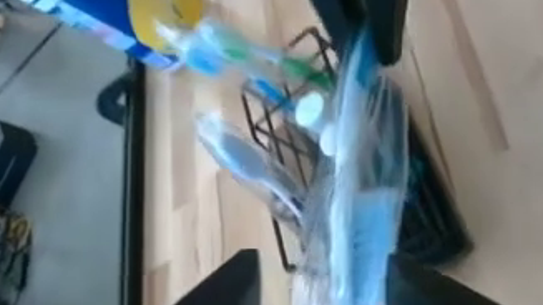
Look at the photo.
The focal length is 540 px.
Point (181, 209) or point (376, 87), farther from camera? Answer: point (181, 209)
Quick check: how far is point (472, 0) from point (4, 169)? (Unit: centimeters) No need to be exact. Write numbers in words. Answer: three hundred forty centimetres
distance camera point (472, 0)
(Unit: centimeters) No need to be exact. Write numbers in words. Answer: forty-one centimetres
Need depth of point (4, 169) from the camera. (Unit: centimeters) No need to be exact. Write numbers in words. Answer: three hundred twenty-nine centimetres
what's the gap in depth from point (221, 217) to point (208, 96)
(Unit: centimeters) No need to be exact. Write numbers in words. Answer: nine centimetres
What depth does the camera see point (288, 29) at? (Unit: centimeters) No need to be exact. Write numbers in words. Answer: fifty-seven centimetres
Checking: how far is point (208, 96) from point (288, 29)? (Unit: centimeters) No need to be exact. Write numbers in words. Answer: twelve centimetres
